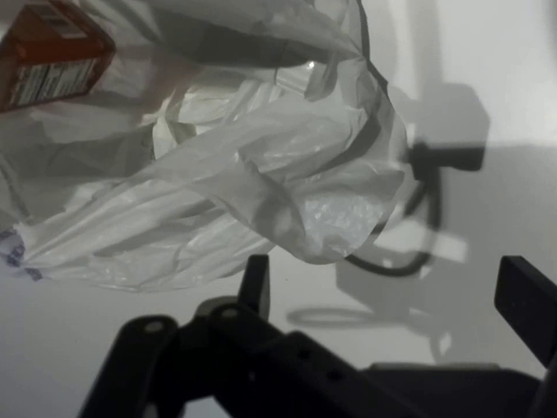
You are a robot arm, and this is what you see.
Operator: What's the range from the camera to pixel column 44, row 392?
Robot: The depth at pixel column 44, row 392 is 0.498 meters.
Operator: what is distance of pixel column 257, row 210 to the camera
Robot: Pixel column 257, row 210 is at a depth of 0.217 meters.
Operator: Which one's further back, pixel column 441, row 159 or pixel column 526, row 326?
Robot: Of pixel column 441, row 159 and pixel column 526, row 326, the more distant from the viewpoint is pixel column 441, row 159.
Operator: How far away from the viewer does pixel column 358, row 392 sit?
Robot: From the lens, pixel column 358, row 392 is about 0.077 meters away.
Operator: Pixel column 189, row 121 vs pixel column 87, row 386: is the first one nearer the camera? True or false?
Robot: True
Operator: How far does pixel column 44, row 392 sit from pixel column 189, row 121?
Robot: Taking depth into account, pixel column 189, row 121 and pixel column 44, row 392 are 0.414 meters apart.
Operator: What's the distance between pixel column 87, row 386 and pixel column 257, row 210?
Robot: Between pixel column 87, row 386 and pixel column 257, row 210, the distance is 0.363 meters.
